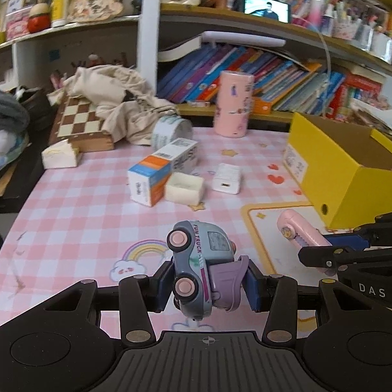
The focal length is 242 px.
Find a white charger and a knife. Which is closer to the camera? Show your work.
White charger: pixel (227, 178), depth ≈ 39.5 cm
Knife: pixel (302, 233), depth ≈ 20.6 cm
Comparison: 20.6 < 39.5
Answer: knife
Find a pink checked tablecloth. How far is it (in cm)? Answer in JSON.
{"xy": [79, 211], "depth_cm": 33.5}
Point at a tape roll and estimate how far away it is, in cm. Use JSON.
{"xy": [172, 130], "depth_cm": 42.1}
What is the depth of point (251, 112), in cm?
67.4
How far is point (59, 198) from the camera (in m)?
0.353
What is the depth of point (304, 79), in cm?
67.0
